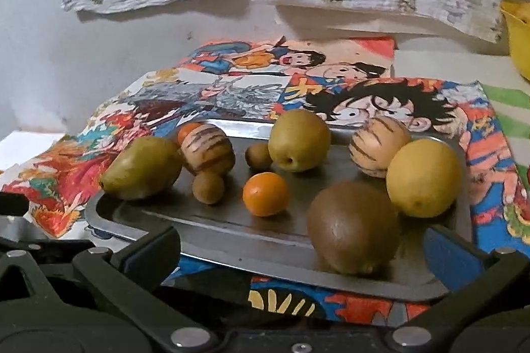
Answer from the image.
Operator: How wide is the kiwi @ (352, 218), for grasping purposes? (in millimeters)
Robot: 57
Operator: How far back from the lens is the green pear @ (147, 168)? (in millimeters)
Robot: 296
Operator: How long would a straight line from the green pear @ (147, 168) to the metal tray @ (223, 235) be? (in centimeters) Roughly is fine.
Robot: 9
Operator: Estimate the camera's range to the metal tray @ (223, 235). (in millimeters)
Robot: 279
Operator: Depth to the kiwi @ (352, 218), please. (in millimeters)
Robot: 216
